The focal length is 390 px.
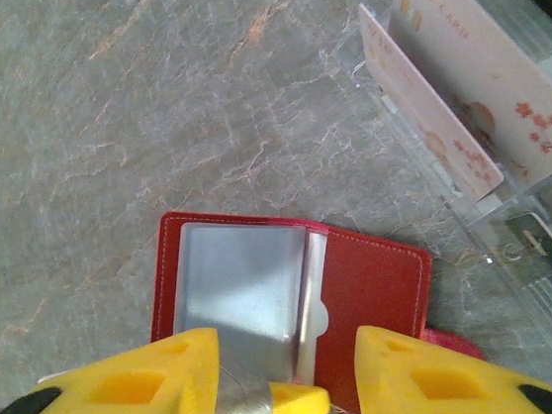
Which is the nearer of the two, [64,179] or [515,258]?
[515,258]

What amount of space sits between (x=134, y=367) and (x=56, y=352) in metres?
0.41

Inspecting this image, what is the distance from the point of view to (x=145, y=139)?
0.996 feet

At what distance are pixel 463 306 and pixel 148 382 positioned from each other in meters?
0.16

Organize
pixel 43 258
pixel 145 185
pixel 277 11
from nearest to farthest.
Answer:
1. pixel 277 11
2. pixel 145 185
3. pixel 43 258

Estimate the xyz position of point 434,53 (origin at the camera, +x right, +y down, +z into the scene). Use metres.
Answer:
(0.057, -0.055, 0.137)

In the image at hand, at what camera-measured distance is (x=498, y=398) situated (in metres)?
0.06

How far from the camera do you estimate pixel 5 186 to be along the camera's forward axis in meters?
0.45

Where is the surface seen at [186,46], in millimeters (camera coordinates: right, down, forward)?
(-64, -114, 273)

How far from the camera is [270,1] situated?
0.757 feet

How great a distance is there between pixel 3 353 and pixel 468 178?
556mm

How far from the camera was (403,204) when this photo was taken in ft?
0.64

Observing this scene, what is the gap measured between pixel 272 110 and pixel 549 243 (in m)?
0.16

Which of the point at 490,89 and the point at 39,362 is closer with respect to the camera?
the point at 490,89

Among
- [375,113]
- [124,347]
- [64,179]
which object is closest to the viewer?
[375,113]

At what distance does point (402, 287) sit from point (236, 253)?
0.10 meters

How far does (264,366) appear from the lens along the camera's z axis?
0.23 metres

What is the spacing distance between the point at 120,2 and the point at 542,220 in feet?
1.09

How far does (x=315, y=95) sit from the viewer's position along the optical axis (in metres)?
0.22

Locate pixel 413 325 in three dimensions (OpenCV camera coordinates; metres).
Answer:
(0.065, 0.056, 0.182)

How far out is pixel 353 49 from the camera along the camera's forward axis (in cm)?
20.3

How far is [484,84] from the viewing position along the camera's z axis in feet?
0.40

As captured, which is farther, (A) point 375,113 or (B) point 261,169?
(B) point 261,169
